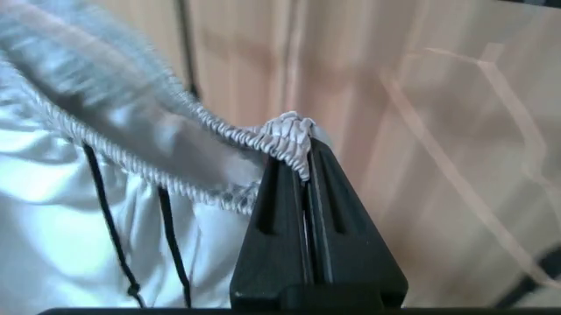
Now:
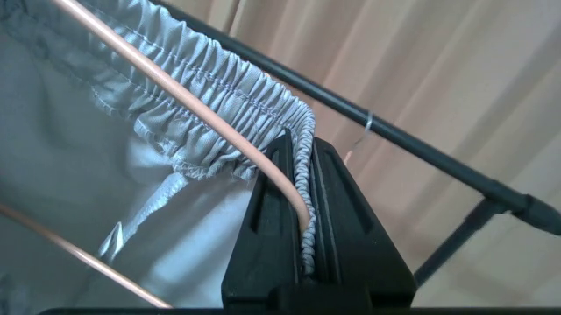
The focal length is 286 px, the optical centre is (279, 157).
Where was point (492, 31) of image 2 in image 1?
out of view
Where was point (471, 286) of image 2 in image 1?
out of view
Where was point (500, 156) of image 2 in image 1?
out of view
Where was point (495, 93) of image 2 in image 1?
out of view
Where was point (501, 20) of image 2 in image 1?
out of view
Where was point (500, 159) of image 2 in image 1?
out of view
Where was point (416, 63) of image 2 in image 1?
out of view
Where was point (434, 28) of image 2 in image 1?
out of view
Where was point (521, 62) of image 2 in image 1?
out of view
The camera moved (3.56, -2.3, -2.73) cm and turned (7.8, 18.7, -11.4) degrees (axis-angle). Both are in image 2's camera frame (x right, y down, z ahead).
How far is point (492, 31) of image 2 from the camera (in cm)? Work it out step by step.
Match in image 1: out of view, so can't triangulate
Depth ≈ 50.9 cm
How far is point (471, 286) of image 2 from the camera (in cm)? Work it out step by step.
Match in image 1: out of view, so can't triangulate
Depth ≈ 74.4 cm
